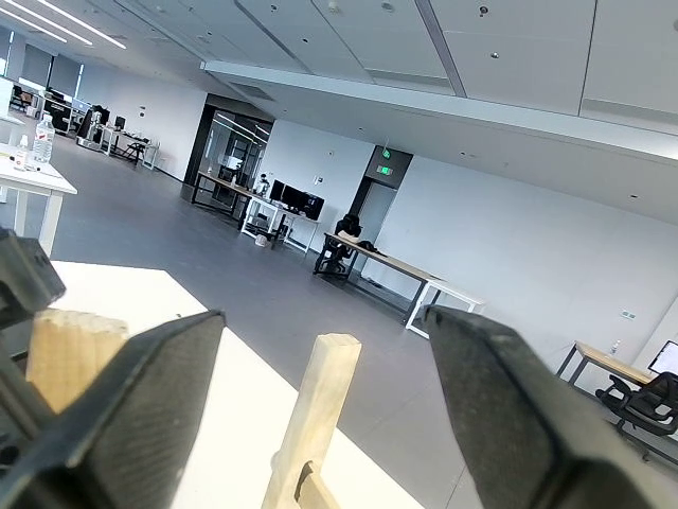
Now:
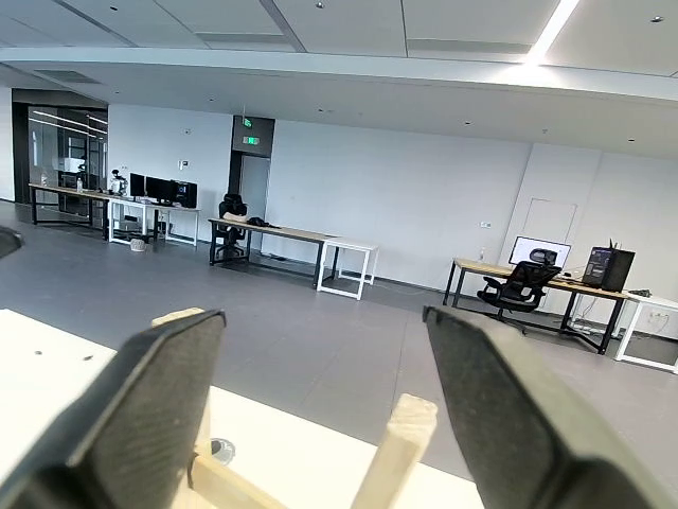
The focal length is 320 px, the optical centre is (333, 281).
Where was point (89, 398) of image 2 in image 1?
on the gripper
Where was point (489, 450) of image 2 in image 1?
on the gripper
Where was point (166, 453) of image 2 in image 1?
on the gripper
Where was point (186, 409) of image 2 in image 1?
on the gripper
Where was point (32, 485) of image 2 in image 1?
on the gripper
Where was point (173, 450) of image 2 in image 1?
on the gripper
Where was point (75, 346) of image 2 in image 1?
hidden
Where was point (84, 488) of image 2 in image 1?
on the gripper
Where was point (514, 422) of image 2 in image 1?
on the gripper
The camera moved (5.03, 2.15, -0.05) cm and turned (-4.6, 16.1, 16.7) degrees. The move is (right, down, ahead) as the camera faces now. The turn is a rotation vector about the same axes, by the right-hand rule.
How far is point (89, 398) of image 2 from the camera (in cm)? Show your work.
Match in image 1: it moves with the camera, so can't triangulate
Depth by eye ≈ 5.7 cm
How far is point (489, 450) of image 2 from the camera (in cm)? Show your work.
Match in image 1: it moves with the camera, so can't triangulate
Depth by eye ≈ 6.9 cm
